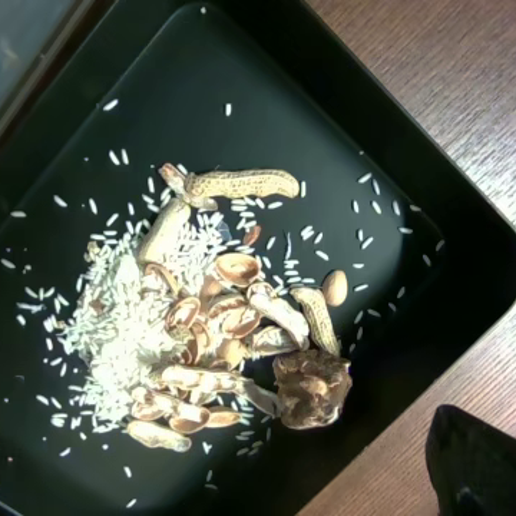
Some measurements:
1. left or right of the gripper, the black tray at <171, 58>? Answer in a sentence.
With respect to the fingers, the black tray at <171, 58> is located on the left.
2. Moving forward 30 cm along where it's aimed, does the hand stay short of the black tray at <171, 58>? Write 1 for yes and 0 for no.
0
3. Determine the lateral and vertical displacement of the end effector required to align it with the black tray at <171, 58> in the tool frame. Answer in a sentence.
To line the gripper up with the black tray at <171, 58> in its own frame, it should move 1.5 cm to the left and 6.6 cm up.
